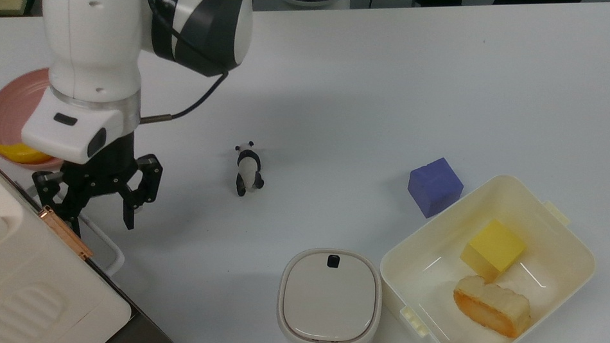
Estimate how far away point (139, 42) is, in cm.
55.5
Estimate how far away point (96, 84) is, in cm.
55.1
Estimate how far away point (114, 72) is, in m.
0.551
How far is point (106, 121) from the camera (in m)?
0.569
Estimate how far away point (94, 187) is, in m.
0.663
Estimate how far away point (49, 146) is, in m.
0.545
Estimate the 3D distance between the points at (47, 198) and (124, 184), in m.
0.083
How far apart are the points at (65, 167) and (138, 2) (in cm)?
22.1
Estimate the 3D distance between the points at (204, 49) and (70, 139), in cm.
15.8
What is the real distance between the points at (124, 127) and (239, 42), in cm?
15.0
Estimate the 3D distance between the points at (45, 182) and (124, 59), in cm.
19.2
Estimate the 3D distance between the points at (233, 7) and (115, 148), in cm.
19.7
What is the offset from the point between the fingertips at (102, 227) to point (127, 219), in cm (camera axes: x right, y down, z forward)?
3.0, -1.1, 0.6
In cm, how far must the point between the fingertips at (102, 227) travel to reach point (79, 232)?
3.4
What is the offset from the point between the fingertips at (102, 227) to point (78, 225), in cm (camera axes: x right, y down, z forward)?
-1.2, -0.3, -4.0
